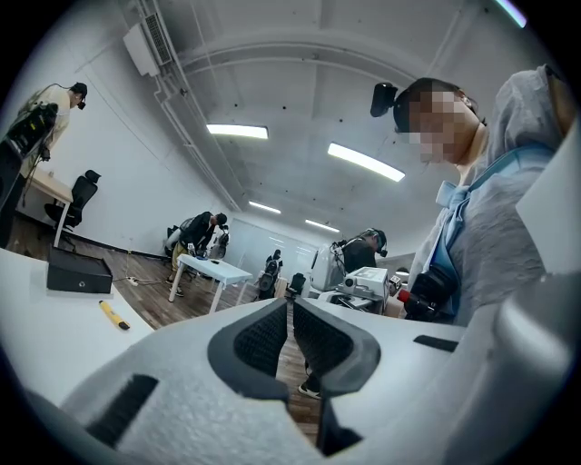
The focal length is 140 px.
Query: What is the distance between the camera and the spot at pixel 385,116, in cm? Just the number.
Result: 150.7
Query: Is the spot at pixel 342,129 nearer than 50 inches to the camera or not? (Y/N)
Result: N.
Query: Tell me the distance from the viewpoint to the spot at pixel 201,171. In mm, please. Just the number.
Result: 3496
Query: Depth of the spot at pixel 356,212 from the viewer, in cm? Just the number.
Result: 427.4
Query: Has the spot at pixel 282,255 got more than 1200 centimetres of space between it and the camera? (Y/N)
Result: N.
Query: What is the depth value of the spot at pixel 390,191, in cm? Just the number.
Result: 282.1
